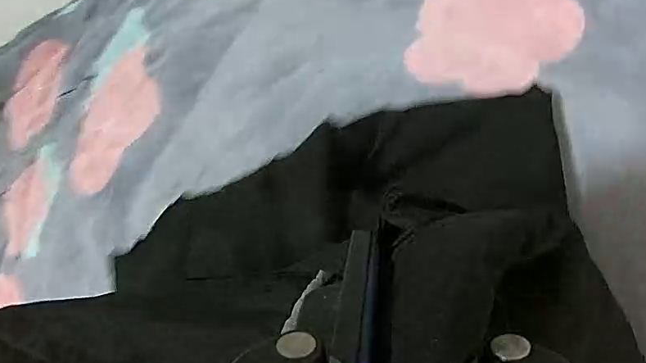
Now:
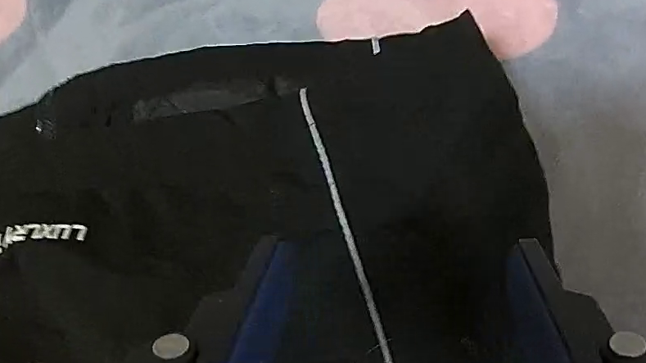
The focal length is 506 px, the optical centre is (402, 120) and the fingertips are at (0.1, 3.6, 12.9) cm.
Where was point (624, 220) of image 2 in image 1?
out of view
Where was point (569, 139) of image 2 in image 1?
[610, 117]
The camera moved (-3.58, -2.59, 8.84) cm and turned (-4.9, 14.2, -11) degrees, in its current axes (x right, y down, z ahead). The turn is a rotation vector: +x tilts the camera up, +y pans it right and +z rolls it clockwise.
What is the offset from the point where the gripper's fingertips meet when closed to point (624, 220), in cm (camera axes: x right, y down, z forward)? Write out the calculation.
Match in image 1: out of view, so can't triangulate
Depth by eye ≈ 27.1 cm
Right of the camera ≈ 12.9 cm
Down from the camera ≈ 5.9 cm
From the fingertips = (right, down, depth) - fingertips = (12.9, 5.9, 27.1) - (0.1, 3.6, 12.9) = (12.8, 2.3, 14.2) cm
Would the fingertips close on that exact spot? no
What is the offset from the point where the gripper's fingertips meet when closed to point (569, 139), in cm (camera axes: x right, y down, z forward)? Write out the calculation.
Match in image 1: (610, 117)
Lens distortion: too large to triangulate
Depth by eye ≈ 29.7 cm
Right of the camera ≈ 10.2 cm
Down from the camera ≈ 1.2 cm
From the fingertips = (right, down, depth) - fingertips = (10.2, 1.2, 29.7) - (0.1, 3.6, 12.9) = (10.1, -2.4, 16.8) cm
Would the fingertips close on that exact spot? no
